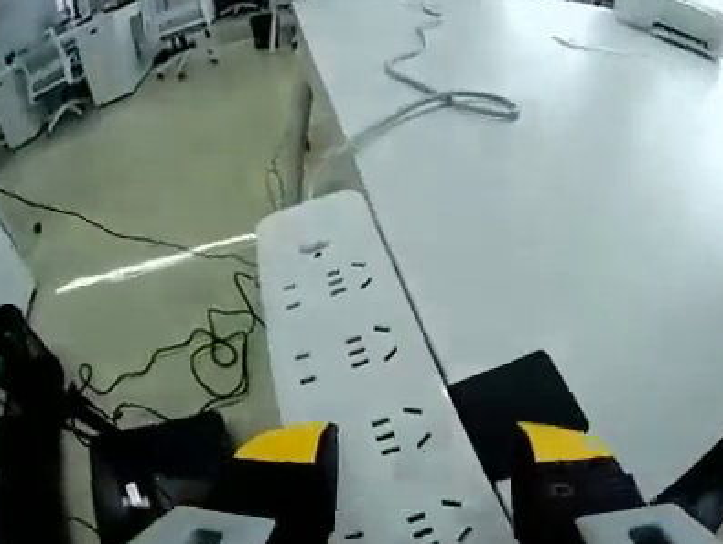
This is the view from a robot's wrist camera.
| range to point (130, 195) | 163.1 centimetres. |
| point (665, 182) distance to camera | 26.3 centimetres. |
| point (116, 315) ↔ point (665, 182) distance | 147.7 centimetres. |
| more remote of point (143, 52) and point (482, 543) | Point (143, 52). |
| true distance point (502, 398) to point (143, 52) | 394.1 centimetres. |
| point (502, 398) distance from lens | 16.4 centimetres. |
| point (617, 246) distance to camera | 21.7 centimetres. |
